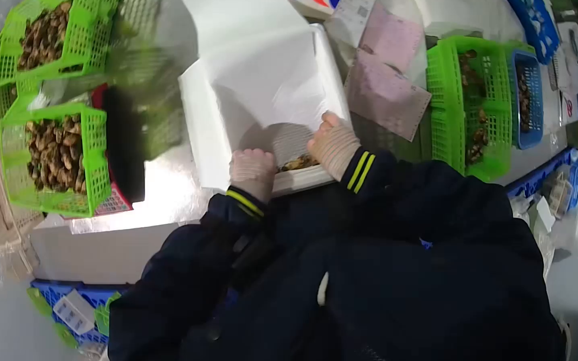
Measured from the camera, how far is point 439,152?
0.550 meters

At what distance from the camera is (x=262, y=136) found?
0.492 m

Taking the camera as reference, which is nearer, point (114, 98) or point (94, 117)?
point (94, 117)

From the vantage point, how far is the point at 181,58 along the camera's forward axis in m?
0.475

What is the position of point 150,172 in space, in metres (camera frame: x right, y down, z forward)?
(-0.339, -0.015, 0.540)

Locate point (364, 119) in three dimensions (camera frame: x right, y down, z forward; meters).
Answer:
(0.182, -0.141, 0.557)

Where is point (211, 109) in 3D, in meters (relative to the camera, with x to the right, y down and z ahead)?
(-0.137, -0.125, 0.412)

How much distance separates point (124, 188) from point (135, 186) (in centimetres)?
3.0

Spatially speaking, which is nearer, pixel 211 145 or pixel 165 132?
pixel 211 145

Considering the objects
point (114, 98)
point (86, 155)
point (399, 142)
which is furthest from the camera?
point (399, 142)

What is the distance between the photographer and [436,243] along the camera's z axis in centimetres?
29.7

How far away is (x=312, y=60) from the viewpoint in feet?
1.383

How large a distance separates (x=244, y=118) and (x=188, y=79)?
0.148m

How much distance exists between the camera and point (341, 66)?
20.15 inches

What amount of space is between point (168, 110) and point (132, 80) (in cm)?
12.6

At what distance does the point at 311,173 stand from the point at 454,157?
13.34 inches

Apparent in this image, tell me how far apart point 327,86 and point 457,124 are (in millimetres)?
305

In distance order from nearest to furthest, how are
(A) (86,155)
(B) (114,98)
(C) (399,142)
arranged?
(A) (86,155), (B) (114,98), (C) (399,142)

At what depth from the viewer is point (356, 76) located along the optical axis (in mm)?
501

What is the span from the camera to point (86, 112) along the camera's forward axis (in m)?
0.310

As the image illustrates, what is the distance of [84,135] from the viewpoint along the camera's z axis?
0.308 meters

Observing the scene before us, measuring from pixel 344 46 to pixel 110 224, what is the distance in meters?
0.772

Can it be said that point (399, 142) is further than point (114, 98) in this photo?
Yes
